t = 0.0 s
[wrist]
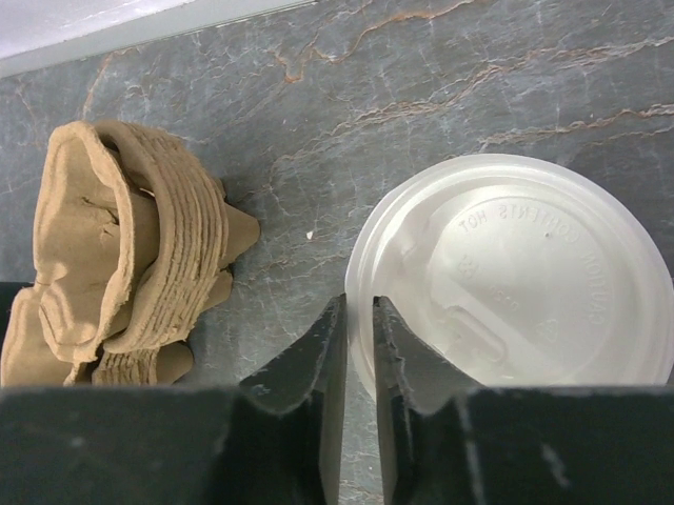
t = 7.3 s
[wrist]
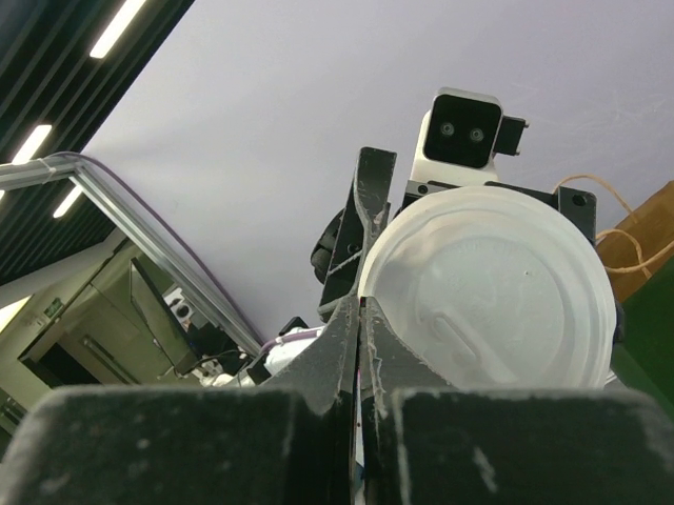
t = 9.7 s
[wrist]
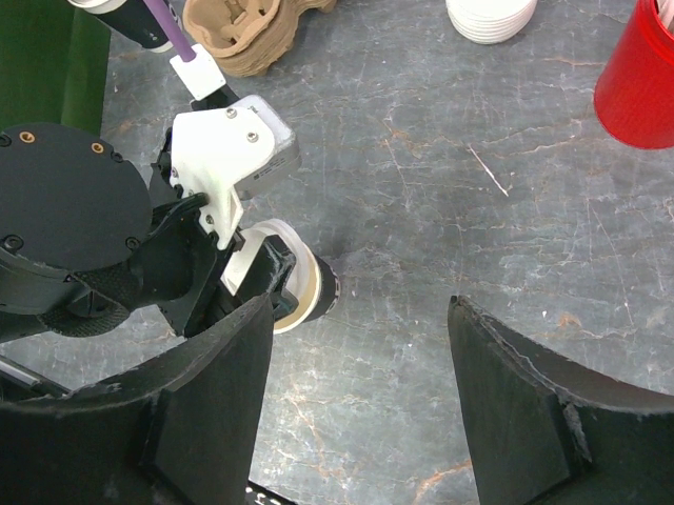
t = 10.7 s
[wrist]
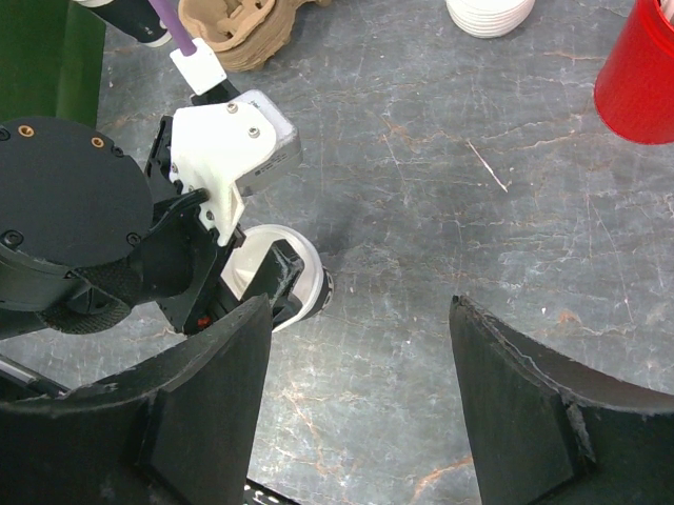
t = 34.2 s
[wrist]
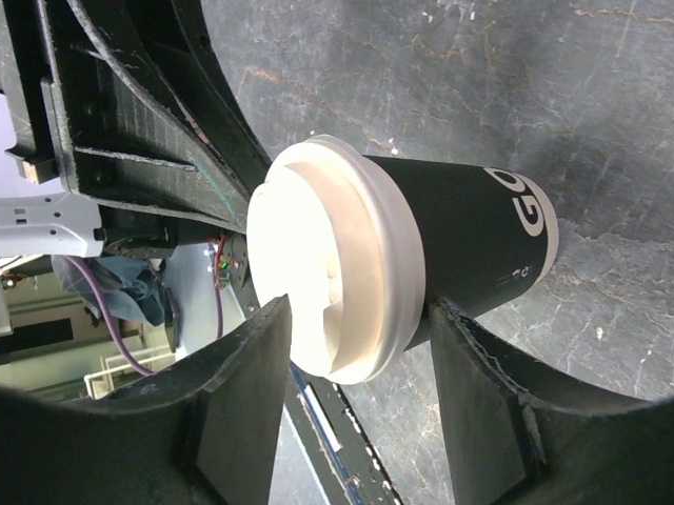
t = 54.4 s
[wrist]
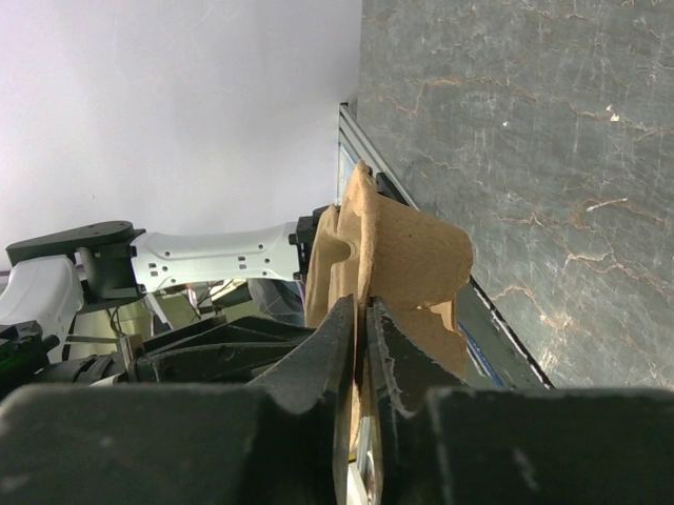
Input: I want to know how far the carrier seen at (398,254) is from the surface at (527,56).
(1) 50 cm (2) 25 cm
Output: 2
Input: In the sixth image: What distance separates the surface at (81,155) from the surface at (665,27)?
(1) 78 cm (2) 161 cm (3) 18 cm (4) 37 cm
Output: 1
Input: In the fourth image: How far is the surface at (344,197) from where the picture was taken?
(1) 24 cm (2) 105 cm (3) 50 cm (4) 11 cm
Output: 3
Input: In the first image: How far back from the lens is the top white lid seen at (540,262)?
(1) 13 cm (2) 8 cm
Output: 1
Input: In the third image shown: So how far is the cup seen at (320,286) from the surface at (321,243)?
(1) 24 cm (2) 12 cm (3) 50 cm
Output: 2
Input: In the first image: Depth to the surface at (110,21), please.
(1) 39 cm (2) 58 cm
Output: 1
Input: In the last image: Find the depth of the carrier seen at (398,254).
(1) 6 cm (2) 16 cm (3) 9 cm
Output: 2
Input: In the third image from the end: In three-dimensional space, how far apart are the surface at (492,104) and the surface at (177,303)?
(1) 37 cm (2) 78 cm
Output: 1
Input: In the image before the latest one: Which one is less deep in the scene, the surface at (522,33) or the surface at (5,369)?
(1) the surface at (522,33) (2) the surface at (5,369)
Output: 1
